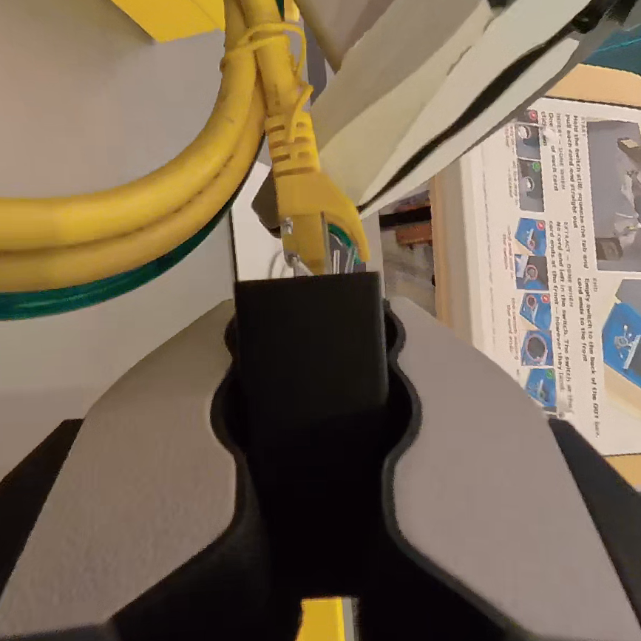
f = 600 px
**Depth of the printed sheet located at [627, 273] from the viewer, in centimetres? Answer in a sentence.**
The printed sheet located at [627, 273] lies at roughly 48.7 cm from the camera.

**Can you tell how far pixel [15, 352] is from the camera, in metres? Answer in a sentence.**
In this image, the depth of pixel [15, 352] is roughly 0.290 m.

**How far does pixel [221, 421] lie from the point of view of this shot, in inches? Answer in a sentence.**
Looking through the camera, pixel [221, 421] is about 3.6 in away.

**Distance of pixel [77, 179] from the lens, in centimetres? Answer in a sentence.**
From the lens, pixel [77, 179] is about 33.9 cm away.

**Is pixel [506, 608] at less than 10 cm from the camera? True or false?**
True.

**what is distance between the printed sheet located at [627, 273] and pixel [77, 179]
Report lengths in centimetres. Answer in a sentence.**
distance from the printed sheet located at [627, 273] to pixel [77, 179] is roughly 41.5 cm

